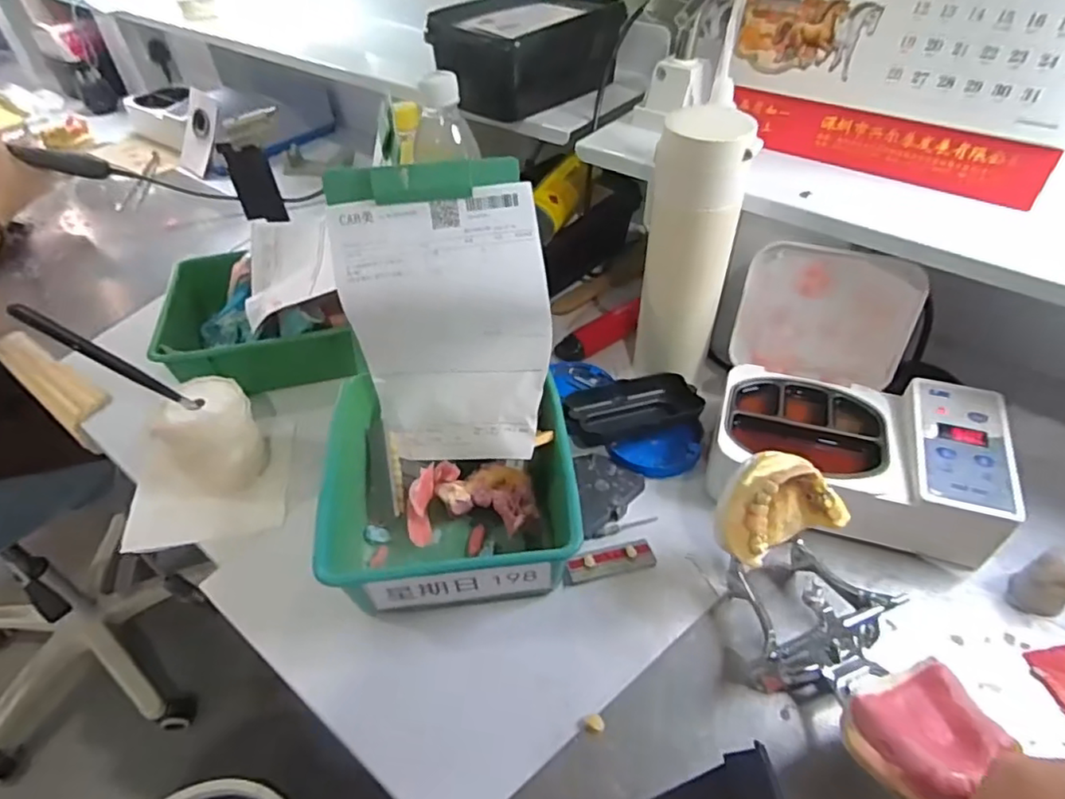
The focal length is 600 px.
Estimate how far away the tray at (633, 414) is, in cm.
50.0
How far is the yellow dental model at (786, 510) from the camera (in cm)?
36.1
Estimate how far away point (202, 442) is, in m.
0.435
